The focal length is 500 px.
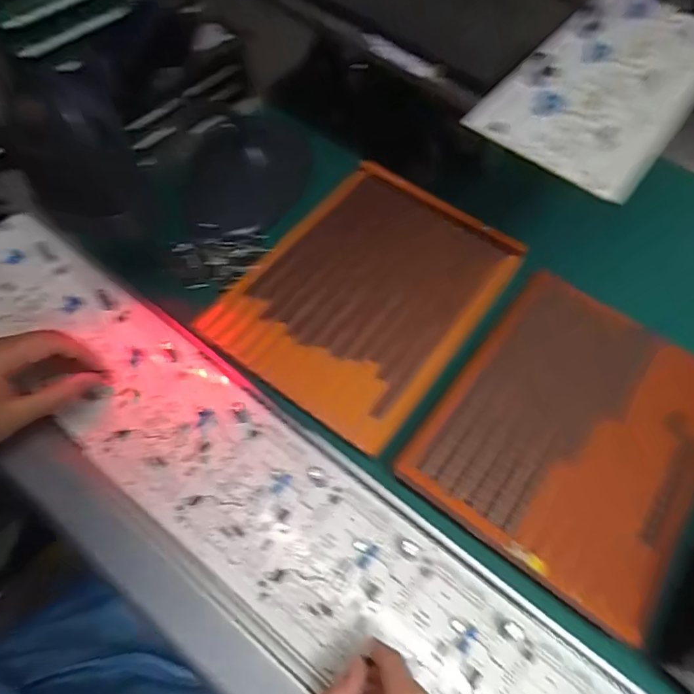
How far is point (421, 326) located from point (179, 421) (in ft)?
0.70

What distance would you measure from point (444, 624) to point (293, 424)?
0.600 feet

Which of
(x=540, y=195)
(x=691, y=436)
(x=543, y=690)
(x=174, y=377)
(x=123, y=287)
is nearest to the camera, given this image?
(x=543, y=690)

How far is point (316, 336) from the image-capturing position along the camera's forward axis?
0.41 m

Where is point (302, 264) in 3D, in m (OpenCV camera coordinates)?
(-0.038, -0.072, 0.436)

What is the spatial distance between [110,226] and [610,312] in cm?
39.2

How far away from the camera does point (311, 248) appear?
446 millimetres

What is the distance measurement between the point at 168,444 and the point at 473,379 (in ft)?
0.82

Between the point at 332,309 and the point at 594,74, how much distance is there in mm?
267

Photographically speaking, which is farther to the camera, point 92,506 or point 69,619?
point 69,619

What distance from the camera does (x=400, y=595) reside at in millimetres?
346

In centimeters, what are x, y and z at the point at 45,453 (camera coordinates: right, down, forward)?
(-22.8, 8.1, 39.3)

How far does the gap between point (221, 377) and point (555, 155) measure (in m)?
0.31

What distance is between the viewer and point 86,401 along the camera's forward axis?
1.388 ft

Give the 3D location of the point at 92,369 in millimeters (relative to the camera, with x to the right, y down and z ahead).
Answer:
(-196, 18, 399)

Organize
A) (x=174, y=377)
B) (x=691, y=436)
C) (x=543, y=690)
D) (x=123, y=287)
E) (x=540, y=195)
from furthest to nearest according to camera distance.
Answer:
(x=540, y=195) → (x=123, y=287) → (x=174, y=377) → (x=691, y=436) → (x=543, y=690)

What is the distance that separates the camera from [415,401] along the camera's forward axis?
0.38 m

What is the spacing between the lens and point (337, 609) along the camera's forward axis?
1.132 feet

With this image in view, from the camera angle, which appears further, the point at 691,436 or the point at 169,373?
the point at 169,373

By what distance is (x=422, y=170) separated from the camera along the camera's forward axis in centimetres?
54.9

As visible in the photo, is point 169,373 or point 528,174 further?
point 528,174

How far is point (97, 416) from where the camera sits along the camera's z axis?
0.42m

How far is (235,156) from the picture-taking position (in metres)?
0.52
